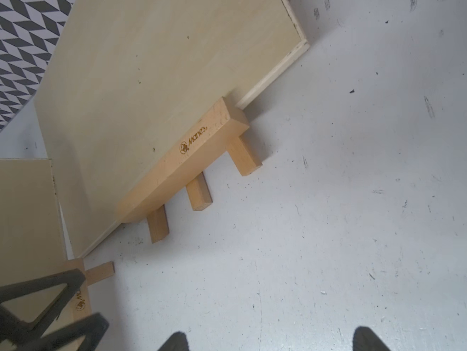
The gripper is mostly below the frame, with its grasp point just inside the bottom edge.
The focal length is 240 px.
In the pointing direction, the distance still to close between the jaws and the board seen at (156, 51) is 24.5 cm.
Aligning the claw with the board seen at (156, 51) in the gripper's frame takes 10.8 cm left and 11.4 cm up.
